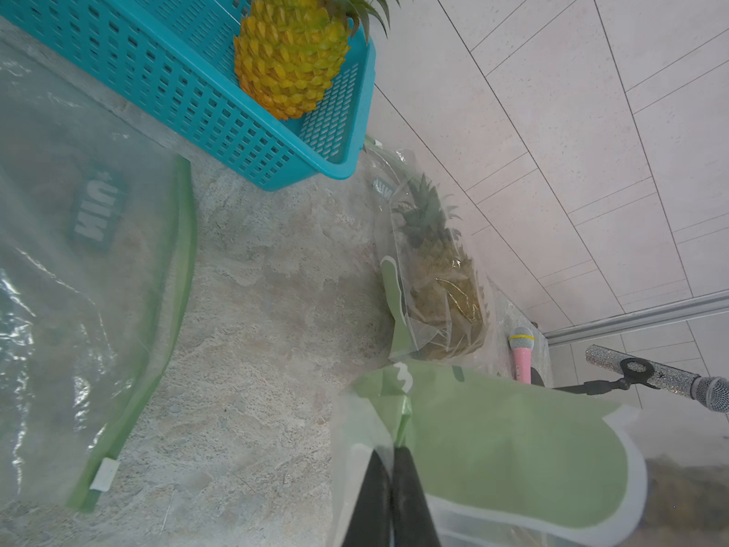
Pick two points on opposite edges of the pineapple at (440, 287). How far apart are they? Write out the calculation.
Actual size: about 25.5 cm
Edge pixels: (414, 177), (457, 354)
Size in pixels = sqrt((457 - 414)^2 + (354 - 177)^2) = 182 px
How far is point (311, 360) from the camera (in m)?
0.31
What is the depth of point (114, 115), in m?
0.24
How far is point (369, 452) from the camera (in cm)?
9.9
